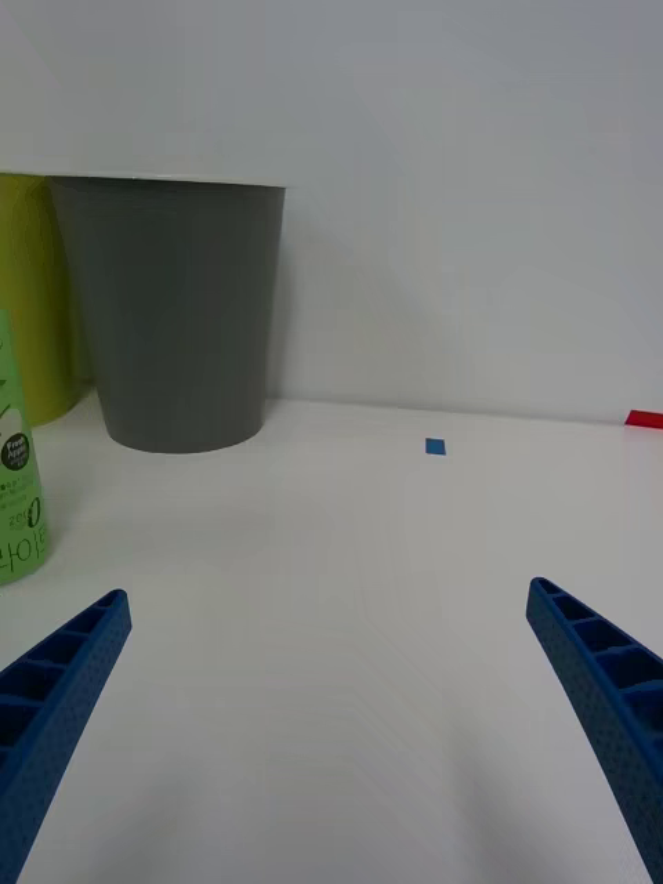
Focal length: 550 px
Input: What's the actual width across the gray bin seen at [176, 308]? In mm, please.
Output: 161 millimeters
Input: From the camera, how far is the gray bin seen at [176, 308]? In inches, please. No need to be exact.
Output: 17 inches
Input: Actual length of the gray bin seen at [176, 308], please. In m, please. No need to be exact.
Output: 0.23 meters
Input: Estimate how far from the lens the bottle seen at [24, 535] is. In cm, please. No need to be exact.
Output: 32 centimeters
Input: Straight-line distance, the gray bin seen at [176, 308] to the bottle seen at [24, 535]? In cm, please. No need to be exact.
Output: 21 centimeters
